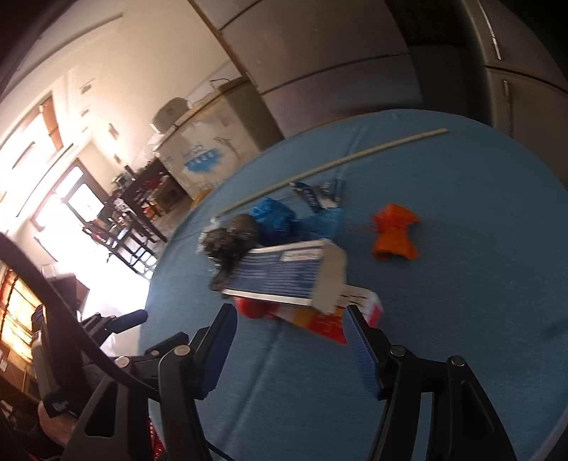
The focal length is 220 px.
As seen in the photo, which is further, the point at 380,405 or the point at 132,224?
the point at 132,224

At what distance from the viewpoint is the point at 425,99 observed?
1.379ft

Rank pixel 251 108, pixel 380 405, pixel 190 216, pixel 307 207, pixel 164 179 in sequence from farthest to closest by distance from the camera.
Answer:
pixel 164 179
pixel 251 108
pixel 190 216
pixel 307 207
pixel 380 405

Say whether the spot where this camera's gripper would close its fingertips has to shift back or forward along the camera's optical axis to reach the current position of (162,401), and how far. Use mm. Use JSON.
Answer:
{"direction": "back", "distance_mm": 82}

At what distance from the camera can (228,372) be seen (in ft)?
0.714

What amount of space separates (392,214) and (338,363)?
163 millimetres

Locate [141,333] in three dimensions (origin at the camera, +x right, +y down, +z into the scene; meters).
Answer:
(-0.297, 0.170, 0.353)

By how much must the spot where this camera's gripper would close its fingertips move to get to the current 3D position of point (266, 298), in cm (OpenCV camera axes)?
(-1.7, 0.1, 3.6)

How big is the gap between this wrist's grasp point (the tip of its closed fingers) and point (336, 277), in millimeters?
50

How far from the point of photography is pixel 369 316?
6.22 inches

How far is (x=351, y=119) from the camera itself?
0.527 metres

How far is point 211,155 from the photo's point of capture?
1200mm

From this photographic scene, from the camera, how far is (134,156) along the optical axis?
117.88 inches

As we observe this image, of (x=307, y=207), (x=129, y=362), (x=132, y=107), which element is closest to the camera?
(x=129, y=362)

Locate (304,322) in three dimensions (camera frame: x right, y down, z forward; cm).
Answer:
(1.5, 6.0, 17.7)

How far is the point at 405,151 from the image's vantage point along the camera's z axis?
32.3 cm

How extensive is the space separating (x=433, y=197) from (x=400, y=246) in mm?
108

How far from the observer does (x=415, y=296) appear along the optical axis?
17.7 centimetres

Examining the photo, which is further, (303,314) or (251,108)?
(251,108)

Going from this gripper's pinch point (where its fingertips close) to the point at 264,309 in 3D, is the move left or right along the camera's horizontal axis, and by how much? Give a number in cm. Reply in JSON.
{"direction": "left", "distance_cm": 2.4}

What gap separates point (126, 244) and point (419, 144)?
3306mm

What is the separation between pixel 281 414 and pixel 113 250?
8.984 ft

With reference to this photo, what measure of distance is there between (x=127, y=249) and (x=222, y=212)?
259.2 centimetres

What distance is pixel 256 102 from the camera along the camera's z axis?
3.028ft

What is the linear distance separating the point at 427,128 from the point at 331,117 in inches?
15.36

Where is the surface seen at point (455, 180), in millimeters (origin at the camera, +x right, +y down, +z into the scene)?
(241, -100, 231)

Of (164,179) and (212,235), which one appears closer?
(212,235)
